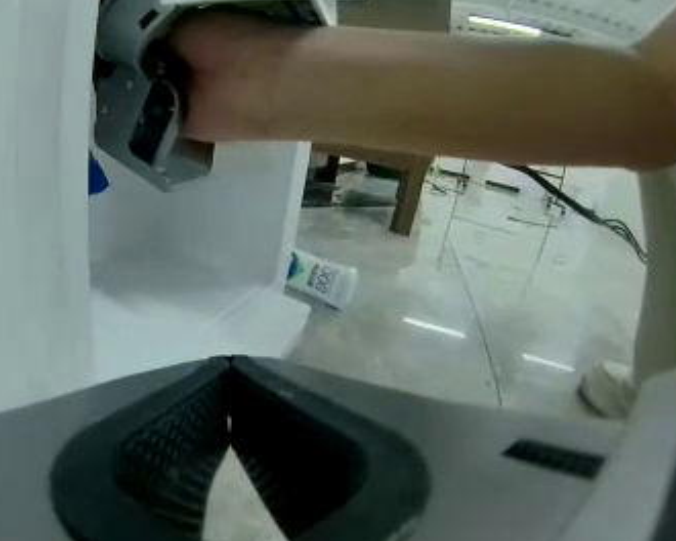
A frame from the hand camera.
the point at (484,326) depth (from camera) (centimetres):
57.0
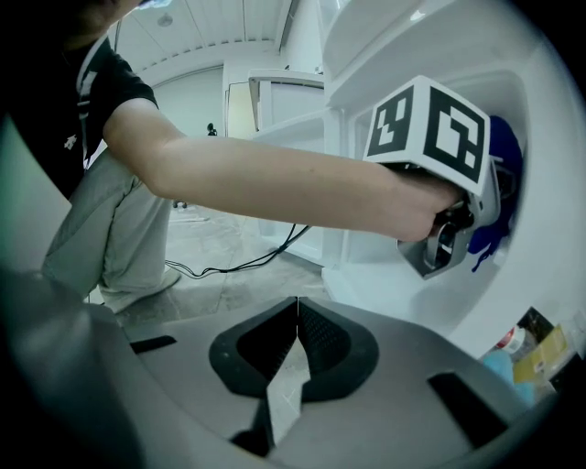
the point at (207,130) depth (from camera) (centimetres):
193.2
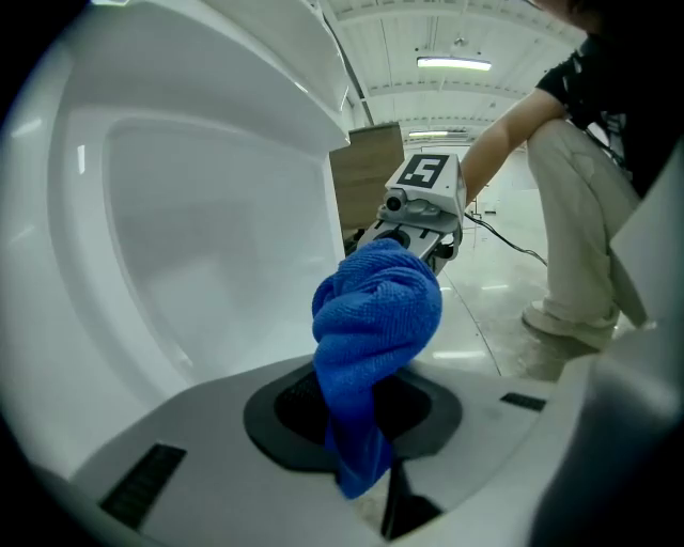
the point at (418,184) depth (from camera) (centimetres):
15.7
